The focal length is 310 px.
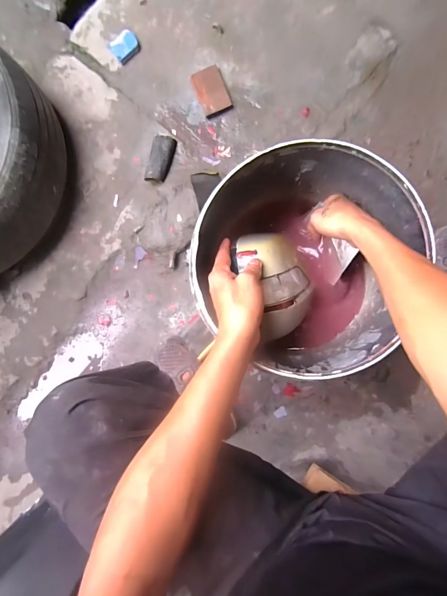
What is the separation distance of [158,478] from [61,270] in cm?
66.1

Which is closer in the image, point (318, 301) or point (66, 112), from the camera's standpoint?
point (318, 301)

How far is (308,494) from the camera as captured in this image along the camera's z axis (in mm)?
458

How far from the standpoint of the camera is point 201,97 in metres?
0.78

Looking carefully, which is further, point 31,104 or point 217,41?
point 217,41

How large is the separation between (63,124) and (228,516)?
0.93 metres

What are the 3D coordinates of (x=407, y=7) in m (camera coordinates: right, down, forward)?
(0.482, -0.763, 0.821)

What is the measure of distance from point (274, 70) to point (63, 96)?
0.55 metres

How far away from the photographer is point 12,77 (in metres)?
0.65

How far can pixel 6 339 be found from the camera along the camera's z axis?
79.4cm

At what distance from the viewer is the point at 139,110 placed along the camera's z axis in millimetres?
798

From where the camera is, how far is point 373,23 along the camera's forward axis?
76.9cm

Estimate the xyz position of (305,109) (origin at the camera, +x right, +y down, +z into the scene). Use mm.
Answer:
(198, -459, 760)

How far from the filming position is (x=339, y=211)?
44.7cm

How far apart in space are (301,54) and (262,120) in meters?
0.19

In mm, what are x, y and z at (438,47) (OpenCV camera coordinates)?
(551, -641, 804)

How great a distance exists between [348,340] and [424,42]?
0.85 meters

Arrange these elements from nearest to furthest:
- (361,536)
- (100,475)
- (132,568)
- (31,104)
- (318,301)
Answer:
(132,568), (100,475), (361,536), (318,301), (31,104)

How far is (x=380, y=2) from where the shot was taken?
0.82 m

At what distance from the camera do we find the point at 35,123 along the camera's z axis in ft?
2.18

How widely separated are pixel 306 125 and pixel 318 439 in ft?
2.48

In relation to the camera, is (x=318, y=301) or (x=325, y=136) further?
(x=325, y=136)

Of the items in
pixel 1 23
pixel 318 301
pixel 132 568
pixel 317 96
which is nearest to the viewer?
pixel 132 568
